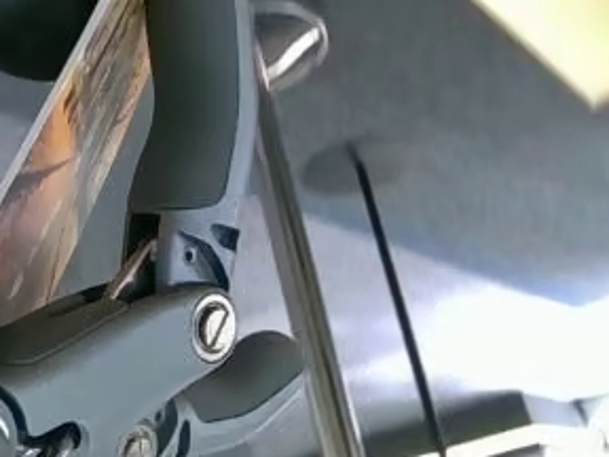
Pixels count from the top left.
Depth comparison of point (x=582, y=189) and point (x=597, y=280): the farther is point (x=597, y=280).
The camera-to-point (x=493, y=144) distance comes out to 2.49 meters.
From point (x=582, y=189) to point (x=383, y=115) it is 0.97 meters.
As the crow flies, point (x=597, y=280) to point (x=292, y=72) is 2.33 meters.
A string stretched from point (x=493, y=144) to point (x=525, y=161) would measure 0.18 meters.
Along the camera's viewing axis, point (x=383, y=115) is 2.18 meters out.
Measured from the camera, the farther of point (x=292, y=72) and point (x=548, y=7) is point (x=292, y=72).
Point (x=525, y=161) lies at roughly 2.63 meters from the camera.
